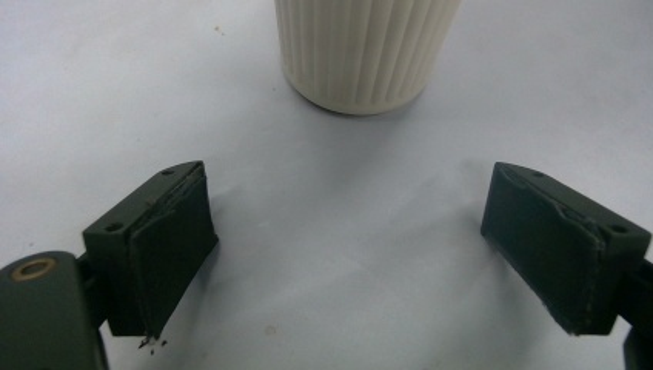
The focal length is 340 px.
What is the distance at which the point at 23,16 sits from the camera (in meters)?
0.14

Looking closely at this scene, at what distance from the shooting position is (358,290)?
3.72 inches

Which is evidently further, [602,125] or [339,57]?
[602,125]

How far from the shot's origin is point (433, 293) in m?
0.10

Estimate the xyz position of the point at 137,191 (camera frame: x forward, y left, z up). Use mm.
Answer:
(73, 42, -1)

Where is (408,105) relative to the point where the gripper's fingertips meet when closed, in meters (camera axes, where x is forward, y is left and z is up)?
(0.010, -0.020, 0.031)

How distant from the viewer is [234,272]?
9.6 centimetres

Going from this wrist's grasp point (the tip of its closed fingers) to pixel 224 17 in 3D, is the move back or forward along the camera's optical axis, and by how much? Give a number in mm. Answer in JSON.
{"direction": "forward", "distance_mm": 26}

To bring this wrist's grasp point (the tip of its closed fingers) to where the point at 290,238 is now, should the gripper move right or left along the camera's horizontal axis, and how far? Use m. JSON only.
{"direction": "left", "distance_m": 0.021}

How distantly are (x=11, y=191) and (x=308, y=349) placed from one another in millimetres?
105

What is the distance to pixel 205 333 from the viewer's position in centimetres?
8.9

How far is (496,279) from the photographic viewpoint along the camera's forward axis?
9.6cm

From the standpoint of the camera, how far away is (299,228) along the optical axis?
0.10 m

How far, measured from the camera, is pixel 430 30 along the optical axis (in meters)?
0.09

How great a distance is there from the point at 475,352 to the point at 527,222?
0.04m

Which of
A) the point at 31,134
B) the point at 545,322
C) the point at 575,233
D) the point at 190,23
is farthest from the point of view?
the point at 190,23

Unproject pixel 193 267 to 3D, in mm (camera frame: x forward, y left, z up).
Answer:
(81, 33, -20)

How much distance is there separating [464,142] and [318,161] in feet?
0.17

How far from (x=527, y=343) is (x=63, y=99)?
0.554ft

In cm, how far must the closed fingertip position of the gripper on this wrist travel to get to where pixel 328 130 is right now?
2.3

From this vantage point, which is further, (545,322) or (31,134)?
(31,134)

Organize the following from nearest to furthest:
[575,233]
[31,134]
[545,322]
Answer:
[575,233]
[545,322]
[31,134]

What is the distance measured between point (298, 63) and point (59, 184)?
0.09 metres

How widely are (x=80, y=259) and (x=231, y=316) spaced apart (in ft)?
0.14

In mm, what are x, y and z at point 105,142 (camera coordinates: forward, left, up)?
(113, 75, 14)

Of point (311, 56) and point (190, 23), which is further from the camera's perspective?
point (190, 23)

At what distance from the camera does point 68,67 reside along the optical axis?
0.13 m
